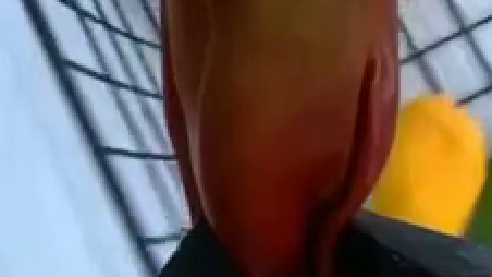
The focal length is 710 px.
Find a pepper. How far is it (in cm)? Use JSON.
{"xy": [288, 11], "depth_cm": 8.2}
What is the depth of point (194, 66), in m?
0.090
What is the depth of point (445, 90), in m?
0.324
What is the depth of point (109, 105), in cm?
33.2
